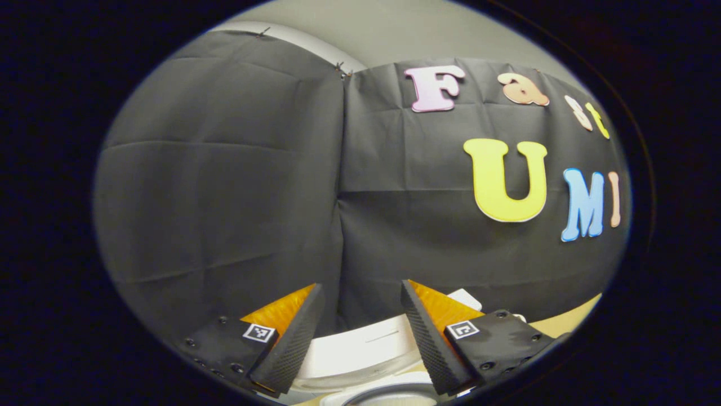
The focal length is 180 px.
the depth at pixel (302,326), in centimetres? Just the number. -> 8
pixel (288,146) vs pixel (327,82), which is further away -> pixel (327,82)
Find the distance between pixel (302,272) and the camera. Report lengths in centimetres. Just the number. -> 62
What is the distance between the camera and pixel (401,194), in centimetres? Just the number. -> 66
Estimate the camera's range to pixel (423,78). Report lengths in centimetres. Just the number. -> 62
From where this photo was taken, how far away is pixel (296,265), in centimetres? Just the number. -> 60
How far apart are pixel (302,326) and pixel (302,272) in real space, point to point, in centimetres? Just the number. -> 60
